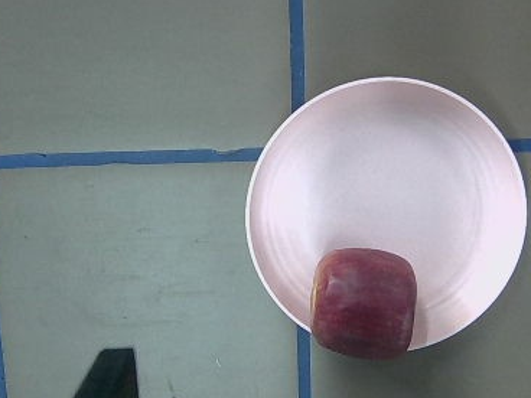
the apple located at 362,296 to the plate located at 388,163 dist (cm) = 10.5
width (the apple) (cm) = 6.7
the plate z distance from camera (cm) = 48.6
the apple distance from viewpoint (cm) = 43.4
